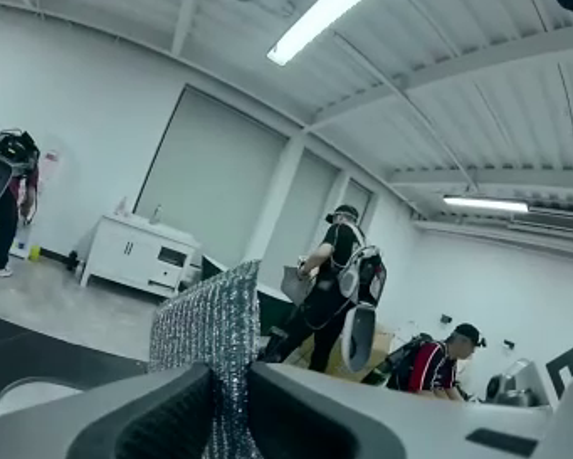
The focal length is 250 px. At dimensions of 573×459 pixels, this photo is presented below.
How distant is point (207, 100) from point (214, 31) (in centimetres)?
85.9

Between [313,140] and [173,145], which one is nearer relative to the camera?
[173,145]

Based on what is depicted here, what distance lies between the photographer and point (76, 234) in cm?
209.6

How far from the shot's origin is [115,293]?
6.669 feet

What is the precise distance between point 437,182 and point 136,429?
3923 mm

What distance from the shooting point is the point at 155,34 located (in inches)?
85.09

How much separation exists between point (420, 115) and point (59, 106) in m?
3.58

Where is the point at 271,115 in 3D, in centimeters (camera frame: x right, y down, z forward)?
(-15.7, -149.6, 320.5)

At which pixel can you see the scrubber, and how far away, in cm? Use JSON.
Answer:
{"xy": [222, 395], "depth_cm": 9.9}

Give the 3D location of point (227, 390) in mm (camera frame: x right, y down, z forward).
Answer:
(-24, 73, 100)

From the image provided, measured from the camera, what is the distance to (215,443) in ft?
0.31

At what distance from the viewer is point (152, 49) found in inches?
92.15

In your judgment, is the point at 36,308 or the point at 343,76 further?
the point at 343,76

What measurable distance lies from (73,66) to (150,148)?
1.32 metres

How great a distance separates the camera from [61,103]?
1.87 m

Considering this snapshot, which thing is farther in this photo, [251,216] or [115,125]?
[251,216]

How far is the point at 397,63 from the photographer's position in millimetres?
1956

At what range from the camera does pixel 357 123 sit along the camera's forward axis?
3.06 meters
